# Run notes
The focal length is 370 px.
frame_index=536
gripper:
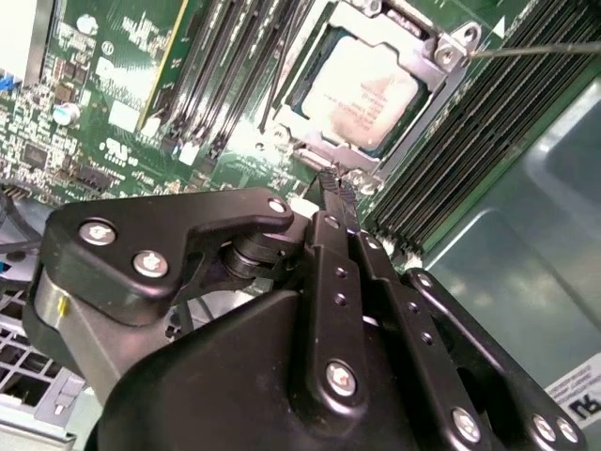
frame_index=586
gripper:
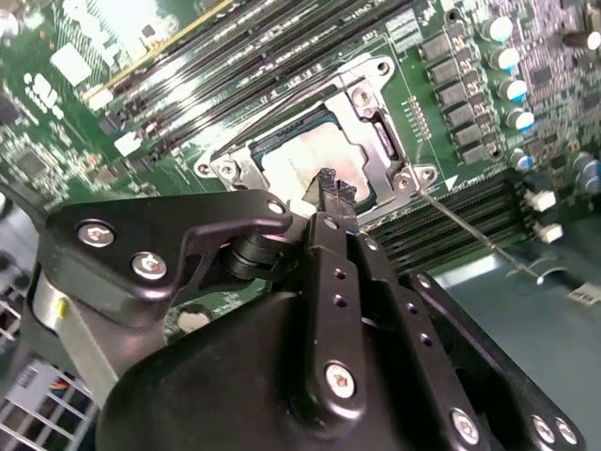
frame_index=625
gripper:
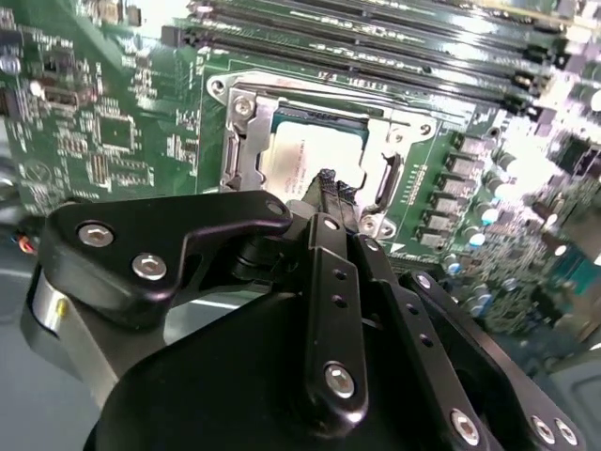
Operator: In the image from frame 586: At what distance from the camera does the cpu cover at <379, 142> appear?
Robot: 167 mm
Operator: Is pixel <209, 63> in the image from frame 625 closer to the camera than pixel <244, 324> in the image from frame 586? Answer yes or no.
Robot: no
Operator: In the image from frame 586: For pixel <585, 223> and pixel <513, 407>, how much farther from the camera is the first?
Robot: 109 mm
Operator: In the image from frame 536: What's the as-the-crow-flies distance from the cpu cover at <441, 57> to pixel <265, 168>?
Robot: 99 mm
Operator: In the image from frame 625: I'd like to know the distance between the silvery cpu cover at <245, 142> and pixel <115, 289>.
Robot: 112 mm
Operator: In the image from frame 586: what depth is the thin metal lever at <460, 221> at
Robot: 188 mm
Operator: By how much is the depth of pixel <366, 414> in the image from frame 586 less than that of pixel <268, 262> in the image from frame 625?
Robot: 45 mm
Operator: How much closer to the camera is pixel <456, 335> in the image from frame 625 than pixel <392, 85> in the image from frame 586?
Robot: 60 mm
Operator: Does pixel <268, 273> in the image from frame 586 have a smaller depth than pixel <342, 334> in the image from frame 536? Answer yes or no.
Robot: no
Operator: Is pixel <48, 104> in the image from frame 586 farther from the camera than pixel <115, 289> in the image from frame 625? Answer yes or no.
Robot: yes
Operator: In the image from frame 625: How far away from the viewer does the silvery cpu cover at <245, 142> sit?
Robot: 167 mm
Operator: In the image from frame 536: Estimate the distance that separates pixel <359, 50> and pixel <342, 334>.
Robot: 132 mm
